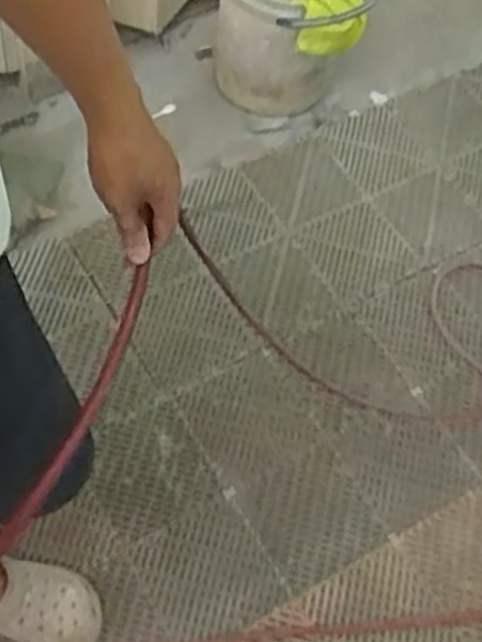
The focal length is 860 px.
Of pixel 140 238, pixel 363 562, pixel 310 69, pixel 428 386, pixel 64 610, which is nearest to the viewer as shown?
pixel 140 238

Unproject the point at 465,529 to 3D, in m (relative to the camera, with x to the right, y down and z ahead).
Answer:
(0.379, 0.353, 1.477)

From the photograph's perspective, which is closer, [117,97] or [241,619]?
[117,97]

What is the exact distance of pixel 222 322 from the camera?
1.625 m

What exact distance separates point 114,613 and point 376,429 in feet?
1.804

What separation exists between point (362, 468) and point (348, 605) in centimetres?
23.1

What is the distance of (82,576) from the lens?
1.334 meters

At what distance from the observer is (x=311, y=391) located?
155.3 cm

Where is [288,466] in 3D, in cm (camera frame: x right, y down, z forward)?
(8.0, 25.1, 148.4)

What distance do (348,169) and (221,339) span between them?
0.485m

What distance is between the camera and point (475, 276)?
67.36 inches

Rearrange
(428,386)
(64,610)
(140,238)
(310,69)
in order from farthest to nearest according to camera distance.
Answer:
(310,69)
(428,386)
(64,610)
(140,238)

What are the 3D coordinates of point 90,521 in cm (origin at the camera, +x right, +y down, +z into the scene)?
(-24.7, 32.9, 138.9)

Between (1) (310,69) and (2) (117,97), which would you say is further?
(1) (310,69)

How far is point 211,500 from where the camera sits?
143.8 centimetres

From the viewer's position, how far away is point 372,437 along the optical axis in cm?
152.9

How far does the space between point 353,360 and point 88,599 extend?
0.640m

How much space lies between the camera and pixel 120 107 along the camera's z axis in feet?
2.161

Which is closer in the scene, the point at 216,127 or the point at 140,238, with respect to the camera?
the point at 140,238

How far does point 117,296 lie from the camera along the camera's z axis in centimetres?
159.8

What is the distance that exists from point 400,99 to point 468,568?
3.362ft

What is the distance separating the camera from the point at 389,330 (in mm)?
1626

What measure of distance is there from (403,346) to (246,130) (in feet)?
2.026
